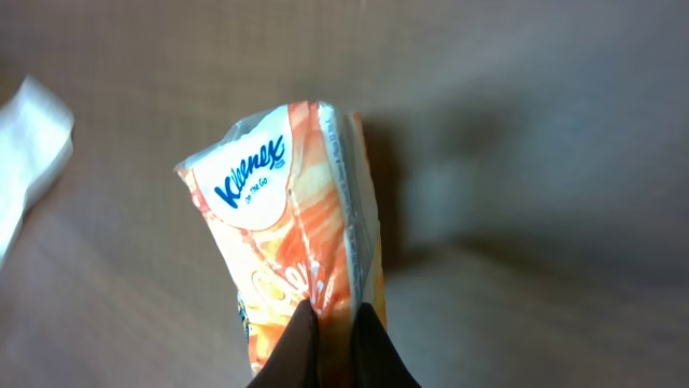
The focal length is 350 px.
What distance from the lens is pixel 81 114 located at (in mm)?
178

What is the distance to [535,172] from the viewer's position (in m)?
0.106

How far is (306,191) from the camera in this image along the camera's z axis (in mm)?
84

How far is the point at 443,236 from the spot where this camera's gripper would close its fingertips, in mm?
46

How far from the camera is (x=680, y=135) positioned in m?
0.093

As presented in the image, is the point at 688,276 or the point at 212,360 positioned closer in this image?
the point at 688,276

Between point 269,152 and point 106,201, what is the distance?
0.138 meters

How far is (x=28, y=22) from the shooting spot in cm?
18.6

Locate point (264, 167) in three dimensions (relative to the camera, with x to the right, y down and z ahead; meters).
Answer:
(-0.019, -0.006, 0.087)

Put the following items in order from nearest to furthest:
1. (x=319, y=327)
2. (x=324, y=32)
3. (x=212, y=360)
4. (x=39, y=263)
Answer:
(x=319, y=327), (x=324, y=32), (x=212, y=360), (x=39, y=263)

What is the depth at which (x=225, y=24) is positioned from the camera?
0.142m

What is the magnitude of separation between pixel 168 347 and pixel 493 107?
17.9cm

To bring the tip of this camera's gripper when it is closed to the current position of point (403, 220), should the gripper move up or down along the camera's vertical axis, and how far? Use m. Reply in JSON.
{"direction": "up", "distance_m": 0.025}

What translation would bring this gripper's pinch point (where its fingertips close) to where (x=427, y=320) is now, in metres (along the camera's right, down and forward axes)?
(0.031, 0.010, 0.028)

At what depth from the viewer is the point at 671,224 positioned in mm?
96

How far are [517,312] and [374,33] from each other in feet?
0.342

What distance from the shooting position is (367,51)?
0.122 meters

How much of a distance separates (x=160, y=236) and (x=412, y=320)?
0.121 meters

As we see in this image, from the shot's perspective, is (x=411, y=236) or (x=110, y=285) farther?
(x=110, y=285)

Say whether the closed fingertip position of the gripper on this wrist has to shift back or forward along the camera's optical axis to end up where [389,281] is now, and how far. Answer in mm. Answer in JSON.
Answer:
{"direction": "forward", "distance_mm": 32}

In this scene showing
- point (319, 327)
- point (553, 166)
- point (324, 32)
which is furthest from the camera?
point (324, 32)

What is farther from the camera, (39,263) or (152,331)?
(39,263)

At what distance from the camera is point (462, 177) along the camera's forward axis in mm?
114

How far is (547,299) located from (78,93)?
228mm

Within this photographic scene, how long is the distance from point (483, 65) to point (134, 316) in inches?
7.68

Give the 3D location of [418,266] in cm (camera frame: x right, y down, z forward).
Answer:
(2.7, 2.6, 12.2)

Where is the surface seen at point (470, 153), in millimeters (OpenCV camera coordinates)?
(42, -13, 113)
